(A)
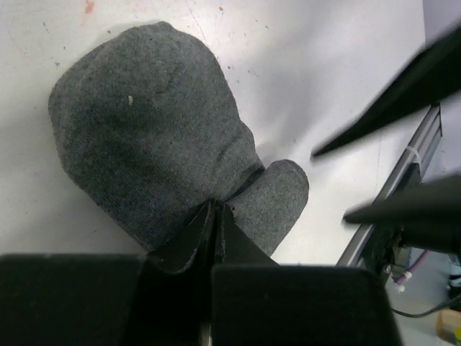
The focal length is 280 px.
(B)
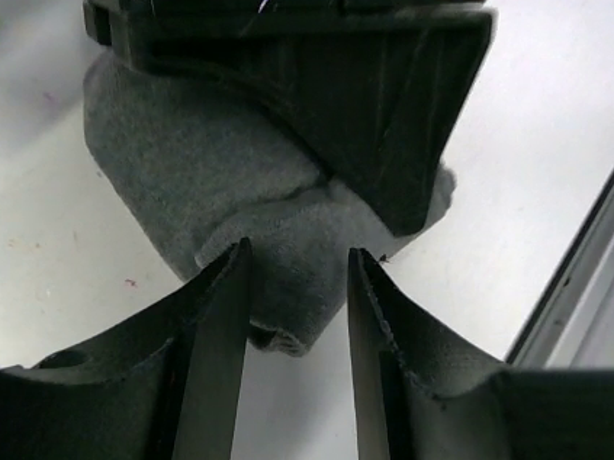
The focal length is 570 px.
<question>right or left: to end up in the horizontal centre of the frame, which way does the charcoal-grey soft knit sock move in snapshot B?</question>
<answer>Right.</answer>
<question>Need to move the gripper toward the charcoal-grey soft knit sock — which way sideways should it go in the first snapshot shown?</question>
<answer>Left.</answer>
